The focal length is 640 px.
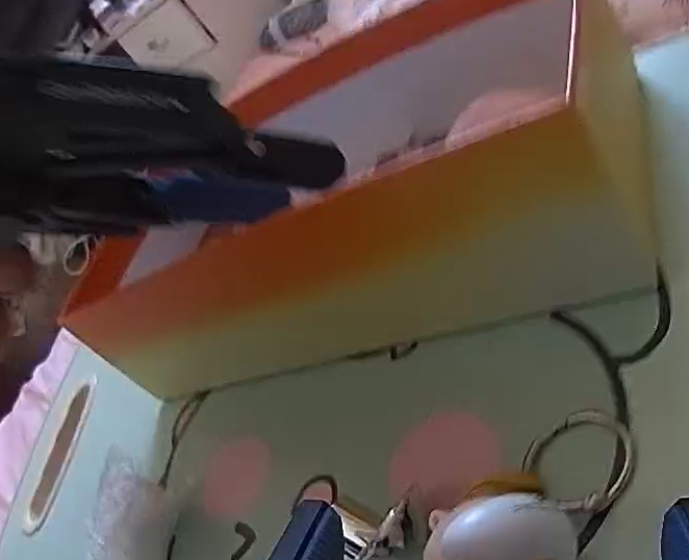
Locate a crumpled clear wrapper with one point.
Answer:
[130, 516]

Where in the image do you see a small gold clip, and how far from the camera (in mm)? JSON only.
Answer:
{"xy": [369, 527], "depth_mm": 180}

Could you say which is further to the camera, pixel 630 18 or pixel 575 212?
pixel 630 18

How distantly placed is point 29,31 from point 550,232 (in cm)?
16.7

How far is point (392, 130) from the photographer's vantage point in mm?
302

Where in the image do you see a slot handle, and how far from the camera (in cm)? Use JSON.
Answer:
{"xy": [62, 454], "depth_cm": 36.4}

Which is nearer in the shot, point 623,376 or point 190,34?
point 623,376

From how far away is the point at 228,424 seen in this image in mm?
262

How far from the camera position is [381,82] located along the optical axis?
0.28 meters

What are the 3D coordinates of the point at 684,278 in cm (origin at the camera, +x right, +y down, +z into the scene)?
(9.6, -0.2, 16.5)

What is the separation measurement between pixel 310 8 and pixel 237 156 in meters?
1.37

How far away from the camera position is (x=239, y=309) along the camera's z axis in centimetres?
22.9

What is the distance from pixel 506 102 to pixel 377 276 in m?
0.08

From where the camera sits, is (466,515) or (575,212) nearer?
(466,515)

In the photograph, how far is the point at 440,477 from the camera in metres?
0.18

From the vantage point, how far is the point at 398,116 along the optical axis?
0.966 ft

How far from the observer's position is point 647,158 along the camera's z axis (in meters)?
0.20

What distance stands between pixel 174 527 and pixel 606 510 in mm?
178

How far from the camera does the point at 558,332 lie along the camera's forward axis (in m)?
0.18

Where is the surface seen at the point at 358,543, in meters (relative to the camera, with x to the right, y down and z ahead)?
(0.002, 0.077, 0.177)
